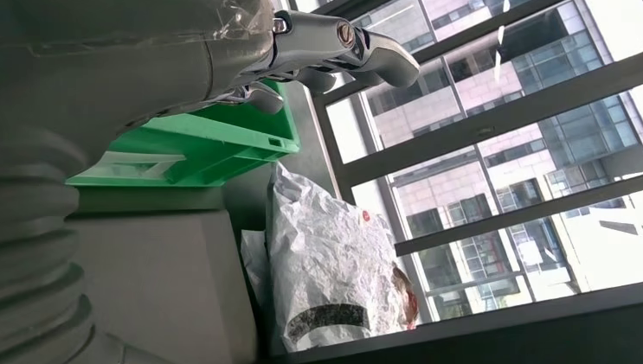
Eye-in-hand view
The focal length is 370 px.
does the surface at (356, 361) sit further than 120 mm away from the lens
yes
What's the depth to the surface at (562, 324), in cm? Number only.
23.0
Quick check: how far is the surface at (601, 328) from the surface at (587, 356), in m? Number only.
0.019
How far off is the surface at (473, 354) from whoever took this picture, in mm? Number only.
253
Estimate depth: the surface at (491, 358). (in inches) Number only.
9.8
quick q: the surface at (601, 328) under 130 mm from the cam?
no
